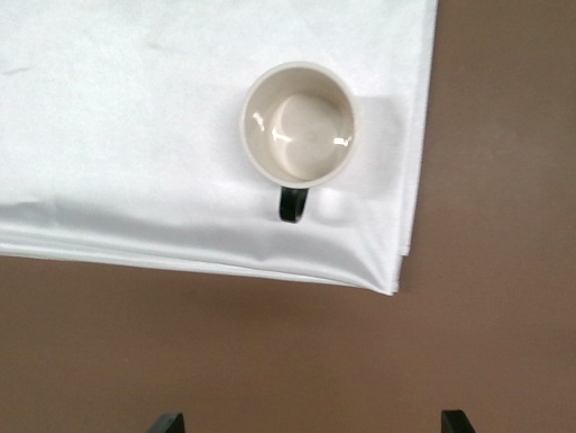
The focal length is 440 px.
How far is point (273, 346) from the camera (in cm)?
45.7
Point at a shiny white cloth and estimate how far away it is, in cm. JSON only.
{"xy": [113, 162], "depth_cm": 43.0}
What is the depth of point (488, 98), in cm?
41.1
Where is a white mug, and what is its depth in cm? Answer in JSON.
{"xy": [299, 116], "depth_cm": 41.8}
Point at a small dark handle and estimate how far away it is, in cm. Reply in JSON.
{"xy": [293, 198], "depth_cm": 36.7}
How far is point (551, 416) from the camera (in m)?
0.457
